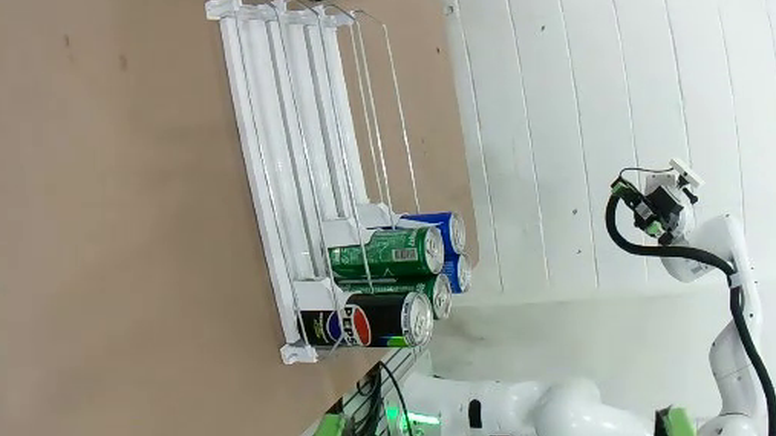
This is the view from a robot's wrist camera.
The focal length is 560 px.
| width of the black can at [395, 320] in scene | 5.2 cm |
| the black can at [395, 320] overall length | 13.8 cm |
| the black can at [395, 320] → the blue can at [449, 222] length | 16.8 cm |
| camera-to-black can at [395, 320] distance | 52.3 cm |
| lens-to-rack at [282, 45] distance | 57.5 cm |
